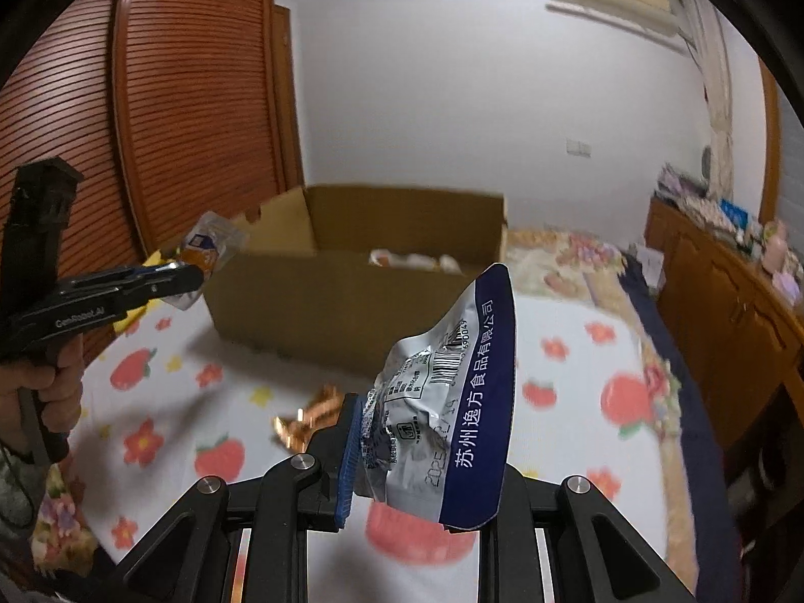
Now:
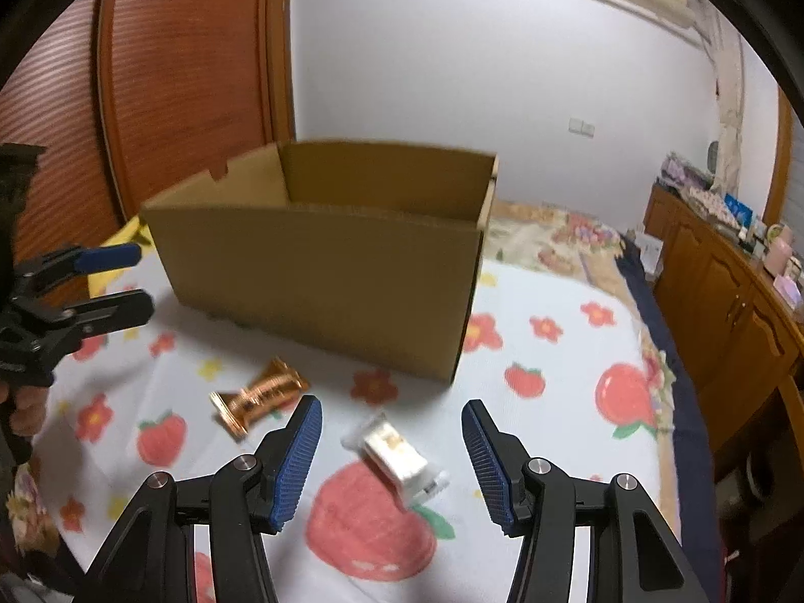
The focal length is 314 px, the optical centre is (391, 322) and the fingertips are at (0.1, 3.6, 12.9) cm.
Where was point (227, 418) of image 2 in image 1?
[288, 439]
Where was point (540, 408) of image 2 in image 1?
[554, 417]
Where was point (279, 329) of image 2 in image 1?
[320, 360]
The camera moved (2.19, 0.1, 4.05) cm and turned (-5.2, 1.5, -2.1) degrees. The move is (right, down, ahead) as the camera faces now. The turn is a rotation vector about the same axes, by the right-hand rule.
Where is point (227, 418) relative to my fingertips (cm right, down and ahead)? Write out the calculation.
In image 1: (288, 439)
Lens distortion: too large to triangulate
Depth by eye ≈ 18.4 cm
Right of the camera ≈ -11.1 cm
Down from the camera ≈ 6.5 cm
From the fingertips = (right, down, depth) − fingertips = (-11.1, 6.5, 18.4) − (0.1, 3.6, 12.9) = (-11.2, 2.9, 5.5) cm
Between the fingers? no
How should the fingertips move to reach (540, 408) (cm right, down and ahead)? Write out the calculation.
In image 1: (554, 417)
Lens distortion: too large to triangulate
Depth by eye ≈ 20.5 cm
Right of the camera ≈ 10.9 cm
Down from the camera ≈ 6.3 cm
From the fingertips = (right, down, depth) − fingertips = (10.9, 6.3, 20.5) − (0.1, 3.6, 12.9) = (10.8, 2.7, 7.6) cm
Between the fingers? no
